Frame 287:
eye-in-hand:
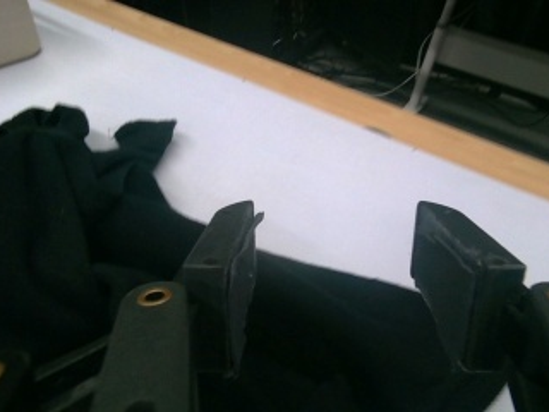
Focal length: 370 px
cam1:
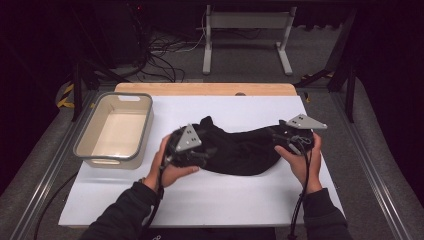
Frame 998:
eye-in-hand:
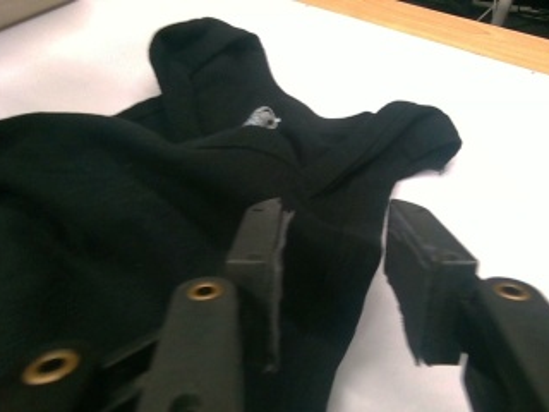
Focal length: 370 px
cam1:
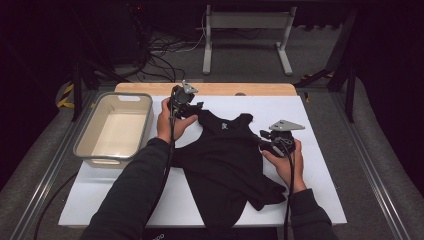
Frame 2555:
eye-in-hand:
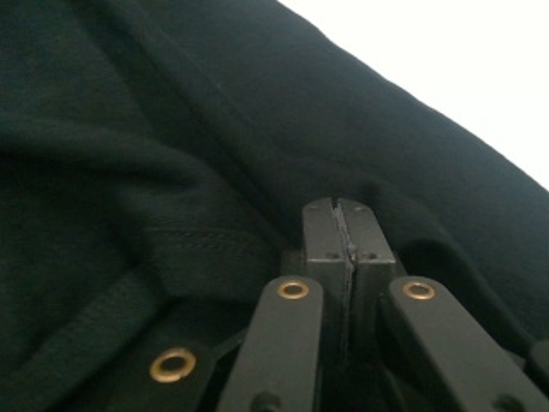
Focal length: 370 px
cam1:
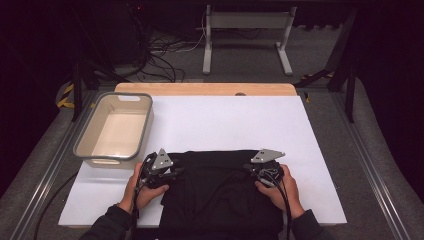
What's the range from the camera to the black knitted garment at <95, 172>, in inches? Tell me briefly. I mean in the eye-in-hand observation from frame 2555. 4.7 in, roughly.
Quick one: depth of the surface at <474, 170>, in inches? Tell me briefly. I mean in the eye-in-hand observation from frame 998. 8.1 in from the camera.
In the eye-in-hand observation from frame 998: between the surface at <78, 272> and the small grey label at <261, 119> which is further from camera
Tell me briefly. The small grey label at <261, 119> is more distant.
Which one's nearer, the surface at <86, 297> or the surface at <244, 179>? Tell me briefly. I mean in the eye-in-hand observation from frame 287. The nearer one is the surface at <86, 297>.
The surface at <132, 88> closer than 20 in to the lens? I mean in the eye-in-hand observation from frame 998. yes
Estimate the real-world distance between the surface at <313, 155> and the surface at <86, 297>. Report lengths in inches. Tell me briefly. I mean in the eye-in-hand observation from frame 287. It's about 8.3 in.
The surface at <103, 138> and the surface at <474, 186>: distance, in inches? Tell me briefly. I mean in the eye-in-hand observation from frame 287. Looks like 12.9 in.
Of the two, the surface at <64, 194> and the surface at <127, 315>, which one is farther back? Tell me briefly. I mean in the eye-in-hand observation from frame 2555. That's the surface at <64, 194>.
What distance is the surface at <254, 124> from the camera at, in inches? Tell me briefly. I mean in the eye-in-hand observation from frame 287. Close to 14.2 in.
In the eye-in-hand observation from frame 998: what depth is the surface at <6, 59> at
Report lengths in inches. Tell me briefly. Around 12.2 in.
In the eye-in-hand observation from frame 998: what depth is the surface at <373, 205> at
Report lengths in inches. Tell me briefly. 7.3 in.
